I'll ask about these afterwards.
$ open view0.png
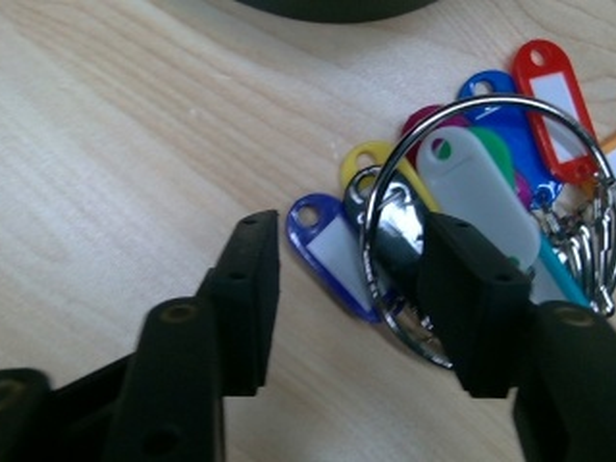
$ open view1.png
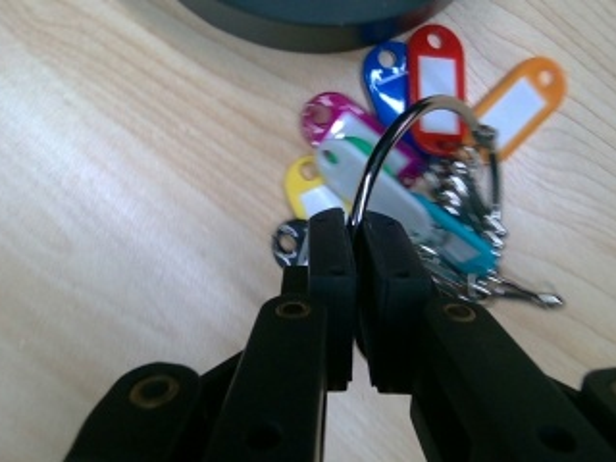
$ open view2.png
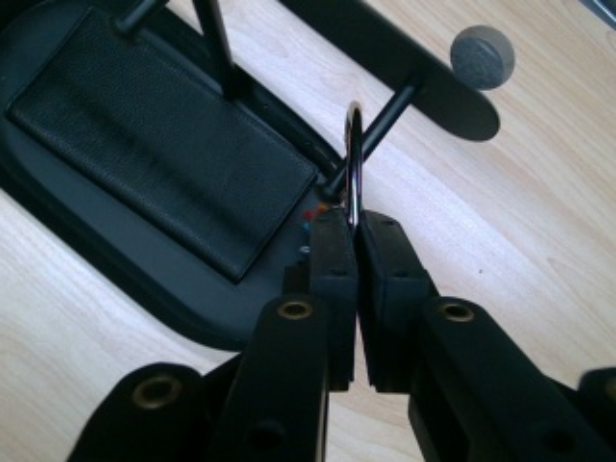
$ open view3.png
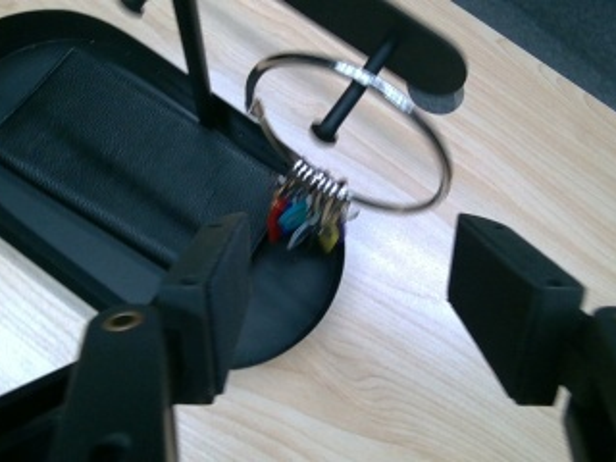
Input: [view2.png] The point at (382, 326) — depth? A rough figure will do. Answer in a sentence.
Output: The photo places the point at (382, 326) at a depth of 80 mm.
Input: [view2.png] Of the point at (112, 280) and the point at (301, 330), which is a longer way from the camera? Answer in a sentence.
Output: Given the point at (112, 280) and the point at (301, 330), the farther one from the lens is the point at (112, 280).
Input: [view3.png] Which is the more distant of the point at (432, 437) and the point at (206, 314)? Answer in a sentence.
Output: Of the point at (432, 437) and the point at (206, 314), the camera is farther from the point at (432, 437).
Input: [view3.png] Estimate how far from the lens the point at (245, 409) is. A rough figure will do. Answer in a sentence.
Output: From the lens, the point at (245, 409) is about 271 mm away.
